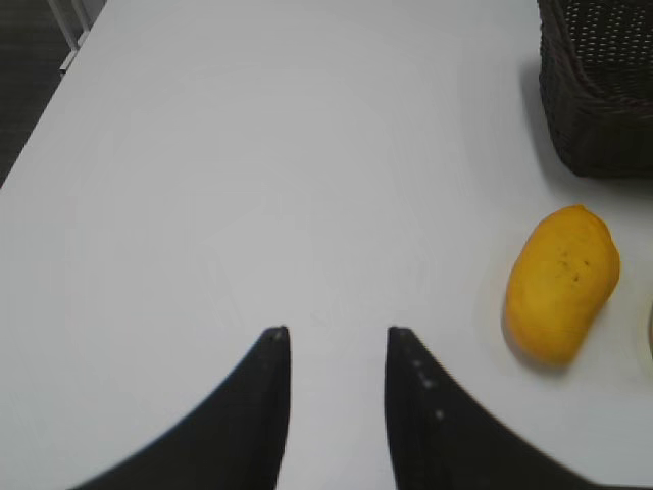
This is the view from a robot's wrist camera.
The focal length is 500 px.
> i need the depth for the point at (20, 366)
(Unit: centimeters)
34.7 centimeters
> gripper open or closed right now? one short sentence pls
The gripper is open.
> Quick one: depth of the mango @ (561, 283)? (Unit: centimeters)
32.4 centimeters
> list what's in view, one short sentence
A yellow-orange mango-like fruit, part of a dark woven-look basket, a sliver of something at the right edge, a white tabletop and two black gripper fingers.
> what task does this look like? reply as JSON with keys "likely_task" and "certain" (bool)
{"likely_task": "picking up the yellow-orange fruit, possibly to put it in the dark basket", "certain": false}
